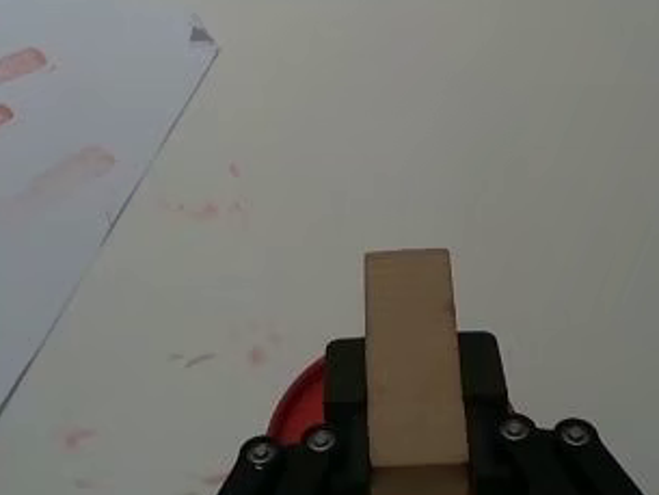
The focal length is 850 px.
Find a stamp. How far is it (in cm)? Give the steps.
Pixel: (413, 370)
Edge pixels: (365, 391), (460, 387)
Span in pixels = √((460 - 365)² + (391 - 387)²) = 95 px
True span ≈ 1.7 cm
Depth = focal length × true span / span in pixels = 850 × 1.7 / 95 = 15.2 cm
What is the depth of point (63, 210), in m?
0.264
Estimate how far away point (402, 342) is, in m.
0.158
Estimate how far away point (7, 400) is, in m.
0.222
